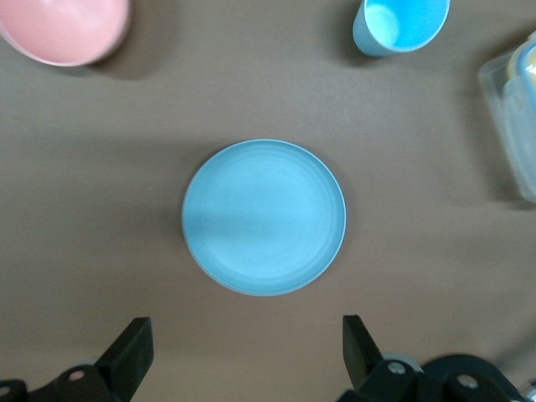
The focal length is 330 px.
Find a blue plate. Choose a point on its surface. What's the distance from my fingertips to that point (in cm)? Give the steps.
Where the fingertips would meet: pixel (248, 320), depth ≈ 16.4 cm
Blue plate: pixel (265, 211), depth ≈ 41.3 cm
Ahead = object depth − fingertip depth = 41.3 − 16.4 = 24.9 cm
Right of the fingertips ≈ 0.5 cm
Down from the fingertips ≈ -4.8 cm
Straight-line distance = √(ahead² + right² + down²) = √(24.9² + 0.5² + (-4.8)²) = 25.4 cm
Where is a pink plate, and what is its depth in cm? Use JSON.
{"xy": [59, 33], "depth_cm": 34.7}
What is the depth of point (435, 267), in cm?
43.7
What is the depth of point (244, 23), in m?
0.36
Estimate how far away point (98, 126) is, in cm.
38.8
